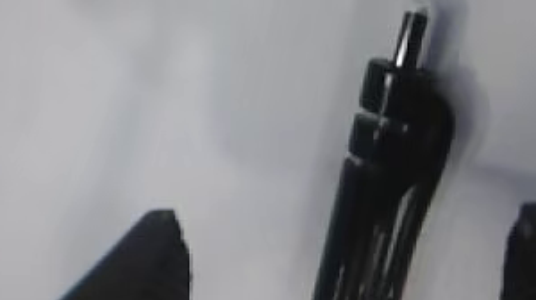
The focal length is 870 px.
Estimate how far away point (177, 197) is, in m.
0.16
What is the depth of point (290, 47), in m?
0.15
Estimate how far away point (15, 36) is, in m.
0.16
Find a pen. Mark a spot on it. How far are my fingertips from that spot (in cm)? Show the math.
Where the fingertips would meet: at (339, 231), depth: about 12.1 cm
Pen: at (402, 125), depth: about 13.8 cm
Forward = object depth - fingertip depth = 13.8 - 12.1 = 1.7 cm
Right of the fingertips: about 1.0 cm
Down from the fingertips: about -1.3 cm
Distance = sqrt(forward^2 + right^2 + down^2) = sqrt(1.7^2 + 1.0^2 + (-1.3)^2) = 2.4 cm
